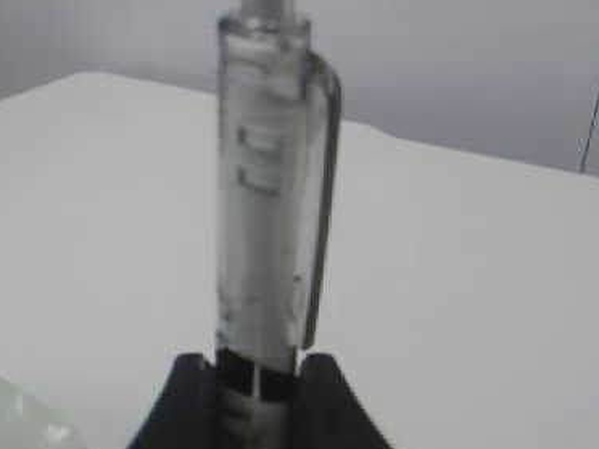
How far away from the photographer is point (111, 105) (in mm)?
920

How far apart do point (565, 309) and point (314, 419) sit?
0.506 m

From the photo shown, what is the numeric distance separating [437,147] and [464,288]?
0.295m

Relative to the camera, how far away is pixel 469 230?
2.202 feet

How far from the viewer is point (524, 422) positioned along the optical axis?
1.496 feet

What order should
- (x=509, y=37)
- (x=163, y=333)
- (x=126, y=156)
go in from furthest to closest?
(x=509, y=37) > (x=126, y=156) > (x=163, y=333)

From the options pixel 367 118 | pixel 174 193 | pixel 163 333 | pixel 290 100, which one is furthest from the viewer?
pixel 367 118

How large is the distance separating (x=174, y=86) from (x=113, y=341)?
59.8 cm

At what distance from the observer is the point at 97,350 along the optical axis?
49.0 cm

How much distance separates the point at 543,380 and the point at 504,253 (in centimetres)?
16.1

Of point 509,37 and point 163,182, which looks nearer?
point 163,182

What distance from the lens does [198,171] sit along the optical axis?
2.469ft

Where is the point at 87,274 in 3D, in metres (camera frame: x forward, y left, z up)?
(0.570, 0.154, -0.036)

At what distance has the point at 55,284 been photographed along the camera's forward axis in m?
0.556

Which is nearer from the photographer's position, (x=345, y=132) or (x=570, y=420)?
(x=570, y=420)

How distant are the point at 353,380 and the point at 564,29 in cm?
51.2

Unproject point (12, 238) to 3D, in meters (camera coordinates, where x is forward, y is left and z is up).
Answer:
(0.611, 0.225, -0.011)

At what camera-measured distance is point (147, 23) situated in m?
1.014

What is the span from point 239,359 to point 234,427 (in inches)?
0.41

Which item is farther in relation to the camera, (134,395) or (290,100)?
(134,395)

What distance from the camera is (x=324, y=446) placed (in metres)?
0.090

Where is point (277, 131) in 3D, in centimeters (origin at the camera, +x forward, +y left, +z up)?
(9.0, 0.3, 1.1)

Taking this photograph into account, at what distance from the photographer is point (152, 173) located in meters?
0.742
